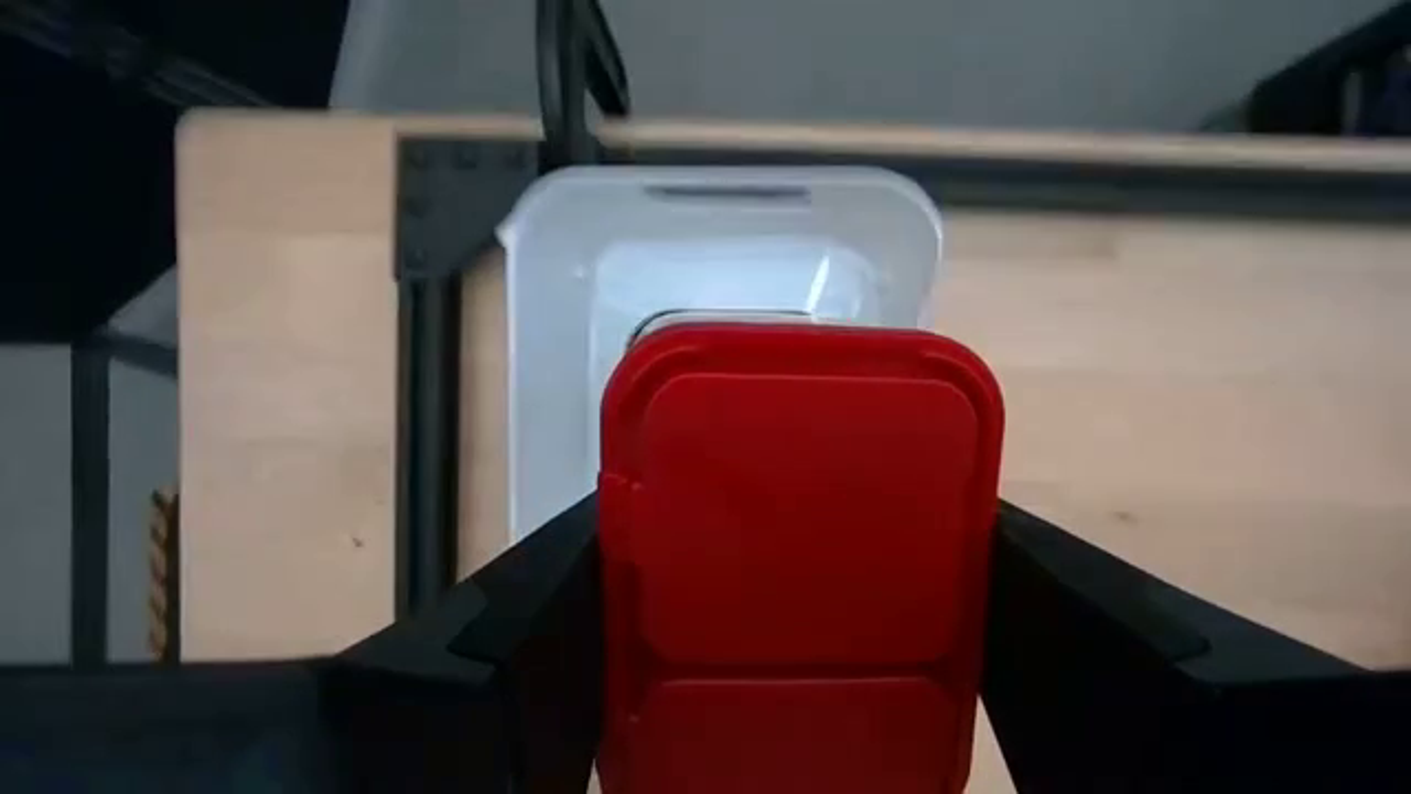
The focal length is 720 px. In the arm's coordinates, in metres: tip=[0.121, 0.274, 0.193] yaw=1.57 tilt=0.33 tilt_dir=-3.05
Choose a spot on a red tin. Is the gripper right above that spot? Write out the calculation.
Red tin: at (799, 550)
Spot straight below the gripper: (777, 528)
Offset right in the picture ≈ 0.001 m
Offset up in the picture ≈ 0.002 m
Picture right, in the arm's axes = (cos(yaw), sin(yaw)) = (cos(1.57), sin(1.57)) = (0.001, 1.000)
Picture up, in the arm's axes = (-sin(yaw), cos(yaw)) = (-1.000, 0.001)
Move = offset right × picture right + offset up × picture up = 0.001 × (0.001, 1.000) + 0.002 × (-1.000, 0.001) = (-0.002, 0.001) m
New position = tip + move = (0.121, 0.274) + (-0.002, 0.001) = (0.119, 0.275) m
Length of the move = √((-0.002)² + 0.001²) = 0.002 m
Lined up (within 0.02 m)? 0.002 < 0.02, so yes
